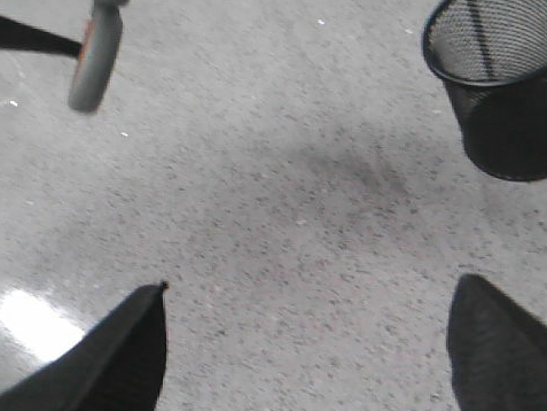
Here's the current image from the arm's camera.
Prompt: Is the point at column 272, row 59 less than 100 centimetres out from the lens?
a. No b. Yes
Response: b

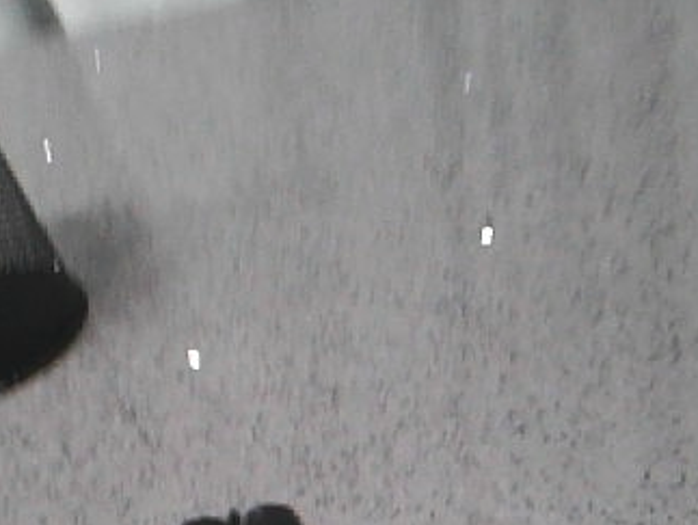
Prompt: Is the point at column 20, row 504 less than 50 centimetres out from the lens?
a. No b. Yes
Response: b

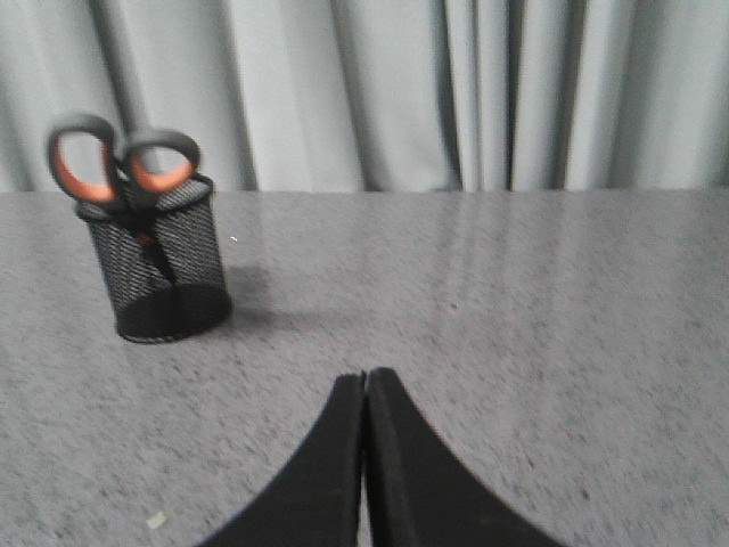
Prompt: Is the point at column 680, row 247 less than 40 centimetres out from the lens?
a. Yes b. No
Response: b

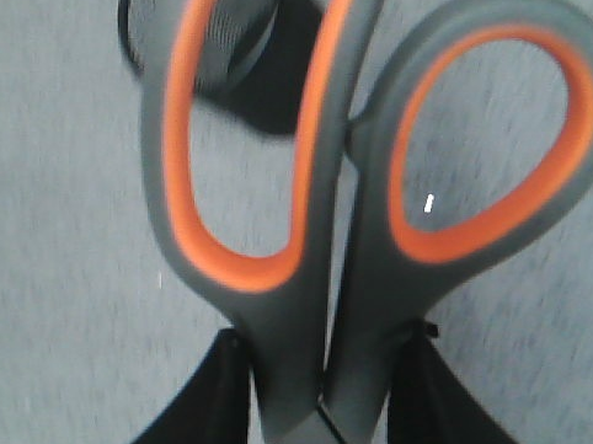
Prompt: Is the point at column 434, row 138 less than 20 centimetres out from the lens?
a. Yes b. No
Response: b

